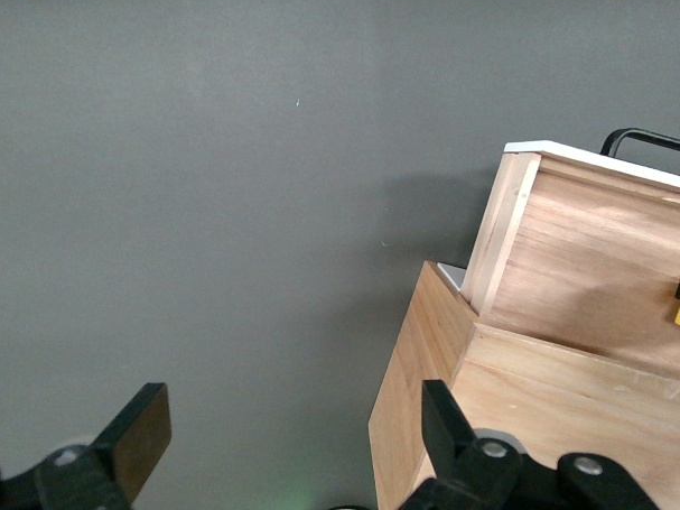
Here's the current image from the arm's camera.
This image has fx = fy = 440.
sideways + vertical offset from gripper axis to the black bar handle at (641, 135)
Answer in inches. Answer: You'd move 11.5 in right and 5.6 in up.
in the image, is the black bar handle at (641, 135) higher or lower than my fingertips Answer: The black bar handle at (641, 135) is higher in the image.
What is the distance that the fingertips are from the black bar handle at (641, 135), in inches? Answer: My estimate: 15.8 in.
